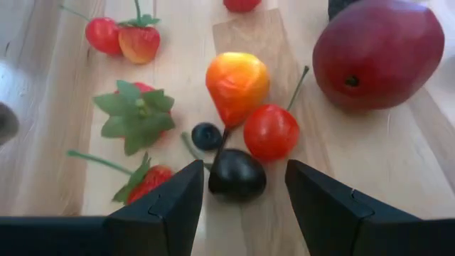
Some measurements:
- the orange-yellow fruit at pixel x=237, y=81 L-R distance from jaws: left: 0.006 metres
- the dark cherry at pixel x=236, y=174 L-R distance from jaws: left: 0.007 metres
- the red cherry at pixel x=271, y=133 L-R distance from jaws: right: 0.009 metres
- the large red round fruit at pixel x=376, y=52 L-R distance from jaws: right: 0.045 metres
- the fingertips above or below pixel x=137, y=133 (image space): below
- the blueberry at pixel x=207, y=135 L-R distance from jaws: left: 0.021 metres
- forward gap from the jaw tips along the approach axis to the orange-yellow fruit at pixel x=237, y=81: 0.014 metres
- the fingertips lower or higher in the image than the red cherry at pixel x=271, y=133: lower
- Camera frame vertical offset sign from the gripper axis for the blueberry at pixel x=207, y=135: up
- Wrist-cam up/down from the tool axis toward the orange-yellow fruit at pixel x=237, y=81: up
